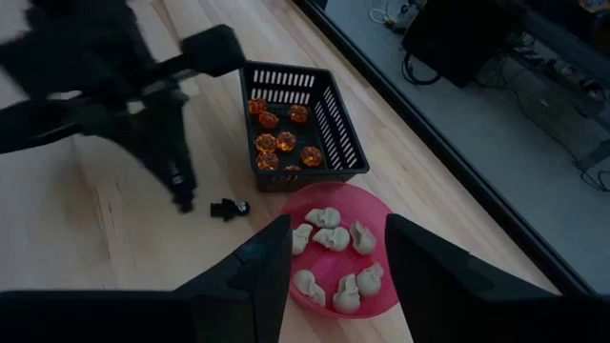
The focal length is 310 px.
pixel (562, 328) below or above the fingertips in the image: Below.
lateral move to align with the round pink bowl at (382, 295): Right 5.2 centimeters.
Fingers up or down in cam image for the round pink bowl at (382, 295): Down.
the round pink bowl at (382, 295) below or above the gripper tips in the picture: Below.
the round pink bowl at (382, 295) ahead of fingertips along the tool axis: 11.1 centimeters.
